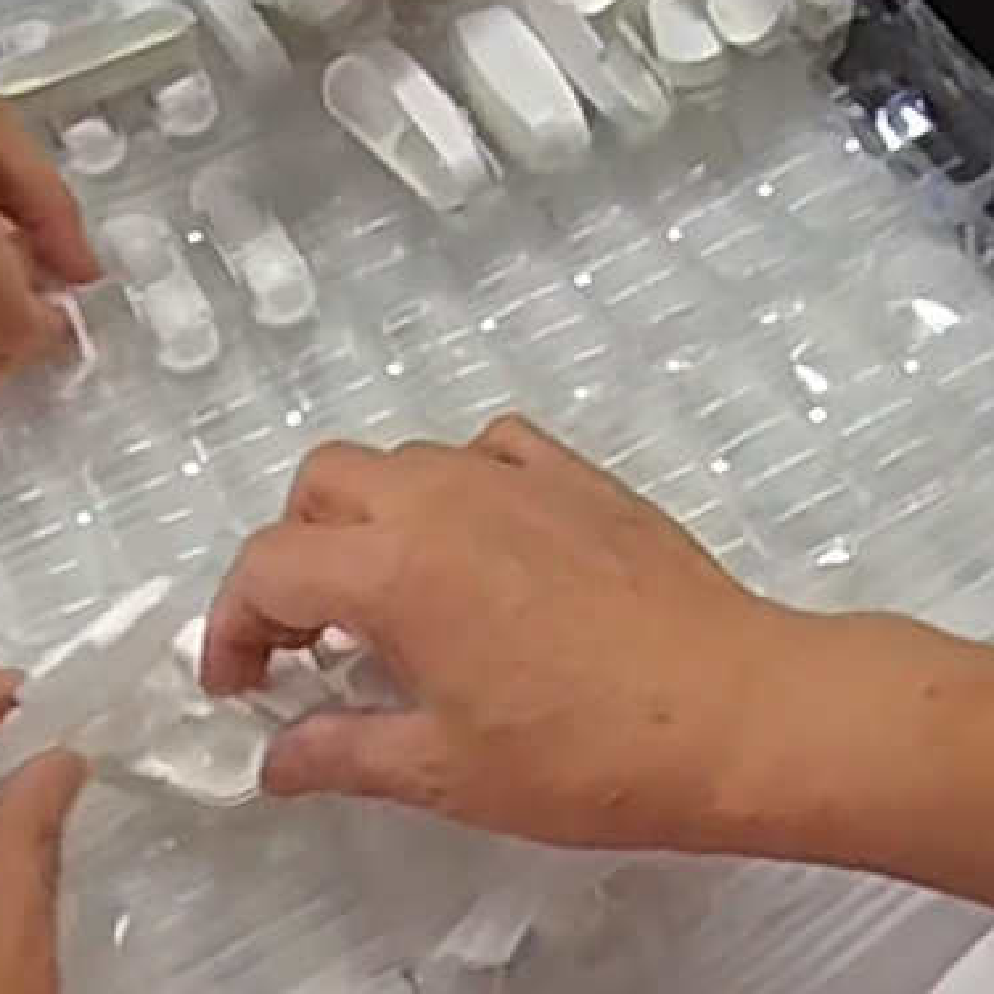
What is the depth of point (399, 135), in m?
0.51
